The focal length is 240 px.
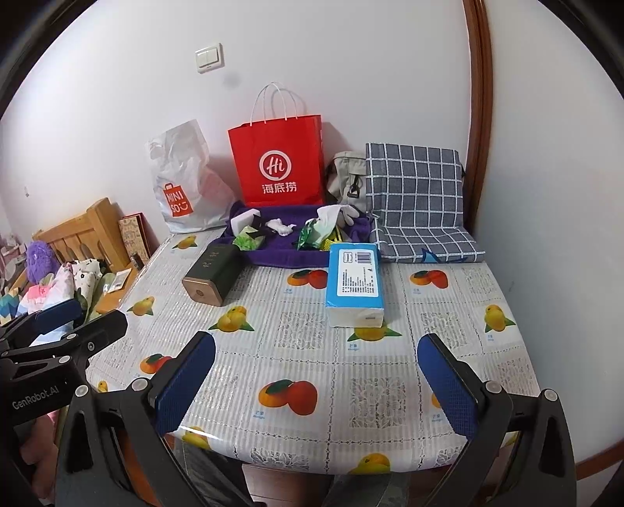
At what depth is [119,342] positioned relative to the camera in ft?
1.189

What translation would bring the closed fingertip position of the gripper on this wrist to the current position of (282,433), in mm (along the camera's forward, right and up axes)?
(129, -46, -184)

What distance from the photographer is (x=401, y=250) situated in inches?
19.04

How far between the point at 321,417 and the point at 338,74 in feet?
2.528

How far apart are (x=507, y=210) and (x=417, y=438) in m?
0.613

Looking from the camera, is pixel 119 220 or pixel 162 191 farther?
pixel 119 220

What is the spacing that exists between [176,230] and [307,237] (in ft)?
1.469

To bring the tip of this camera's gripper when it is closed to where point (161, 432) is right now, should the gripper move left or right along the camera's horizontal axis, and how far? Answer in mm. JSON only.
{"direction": "left", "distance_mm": 53}

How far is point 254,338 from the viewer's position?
1.243 feet

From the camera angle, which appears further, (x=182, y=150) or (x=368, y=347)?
(x=182, y=150)

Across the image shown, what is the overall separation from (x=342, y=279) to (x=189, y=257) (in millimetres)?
420

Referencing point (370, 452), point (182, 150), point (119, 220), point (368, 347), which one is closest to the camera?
point (370, 452)

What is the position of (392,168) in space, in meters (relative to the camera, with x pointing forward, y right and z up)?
(0.519, 0.181, 0.230)

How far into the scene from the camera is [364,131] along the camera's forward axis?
2.025 ft

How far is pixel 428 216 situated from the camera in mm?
560

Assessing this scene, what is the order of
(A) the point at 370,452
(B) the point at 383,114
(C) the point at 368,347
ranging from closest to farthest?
(A) the point at 370,452, (C) the point at 368,347, (B) the point at 383,114

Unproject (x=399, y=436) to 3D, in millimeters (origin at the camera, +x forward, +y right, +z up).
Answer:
(241, 107, -221)

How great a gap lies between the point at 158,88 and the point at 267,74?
392 millimetres

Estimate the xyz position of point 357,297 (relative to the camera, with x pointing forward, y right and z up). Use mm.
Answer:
(358, 62, -49)

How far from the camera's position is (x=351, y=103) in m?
0.566

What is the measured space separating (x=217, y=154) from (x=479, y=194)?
0.865 metres

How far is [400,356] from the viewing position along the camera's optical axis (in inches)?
13.05

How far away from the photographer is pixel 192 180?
1.739ft

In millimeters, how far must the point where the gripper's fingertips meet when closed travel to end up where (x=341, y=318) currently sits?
246

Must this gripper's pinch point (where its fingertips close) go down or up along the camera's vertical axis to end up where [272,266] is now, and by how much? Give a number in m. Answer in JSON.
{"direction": "up", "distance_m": 0.034}

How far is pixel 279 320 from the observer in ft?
1.332

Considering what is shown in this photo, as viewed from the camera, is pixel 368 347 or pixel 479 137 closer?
pixel 368 347
